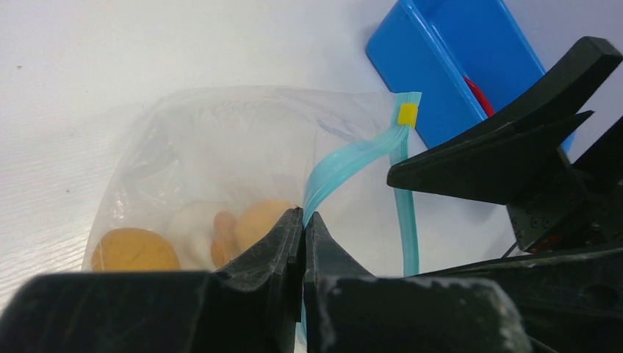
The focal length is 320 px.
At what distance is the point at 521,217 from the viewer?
0.183 metres

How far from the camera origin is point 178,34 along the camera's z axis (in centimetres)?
38.2

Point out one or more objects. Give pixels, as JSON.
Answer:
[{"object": "zipper", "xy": [344, 159]}]

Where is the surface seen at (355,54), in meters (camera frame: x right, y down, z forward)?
(0.068, -0.211, 0.536)

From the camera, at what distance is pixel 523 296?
0.114 meters

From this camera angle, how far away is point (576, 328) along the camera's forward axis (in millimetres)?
119

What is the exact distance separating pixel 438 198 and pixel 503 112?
1.264ft

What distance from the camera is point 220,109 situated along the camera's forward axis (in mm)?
375

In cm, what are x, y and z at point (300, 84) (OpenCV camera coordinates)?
(-2.2, -13.7, 45.6)

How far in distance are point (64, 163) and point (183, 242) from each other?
12.8 centimetres

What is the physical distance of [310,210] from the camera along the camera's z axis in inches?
5.04

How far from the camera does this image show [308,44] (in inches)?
19.15

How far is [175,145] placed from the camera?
34.0 centimetres

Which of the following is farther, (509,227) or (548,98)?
(509,227)

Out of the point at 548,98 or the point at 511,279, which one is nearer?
the point at 511,279

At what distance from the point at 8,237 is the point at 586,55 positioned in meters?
0.400

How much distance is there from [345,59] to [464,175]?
38.8cm

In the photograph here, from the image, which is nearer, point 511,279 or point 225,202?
point 511,279
